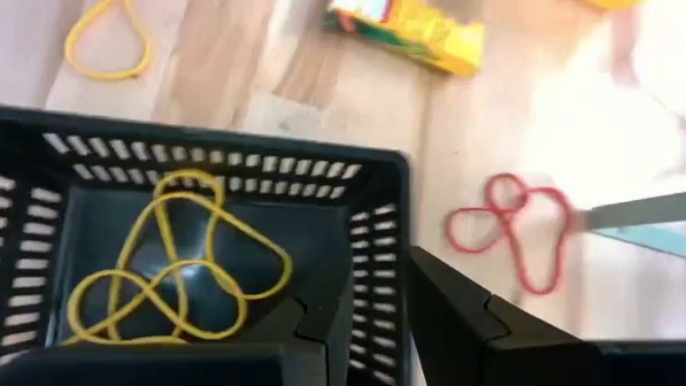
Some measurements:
1. Which vertical adjustment, up or down in the camera picture, aims the jaws straight at the basket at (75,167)?
up
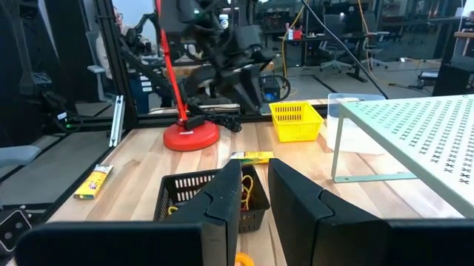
2. Which vertical adjustment, up or down in the camera picture, aims the jaws straight at the black basket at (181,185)?
down
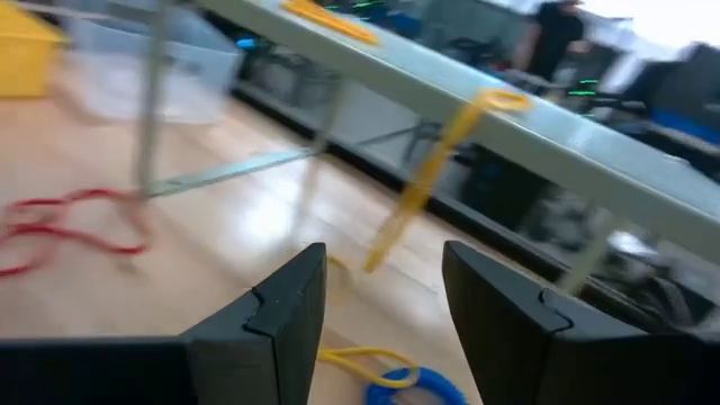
3. Which vertical adjustment, up or down in the camera picture, aims the jaws straight at the small yellow box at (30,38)?
up
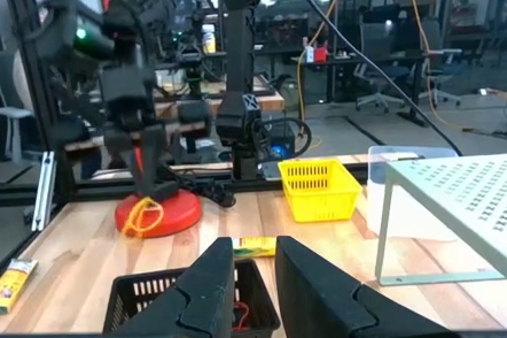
4. Which vertical adjustment, up or down in the camera picture, aims the jaws straight at the black basket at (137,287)?
down
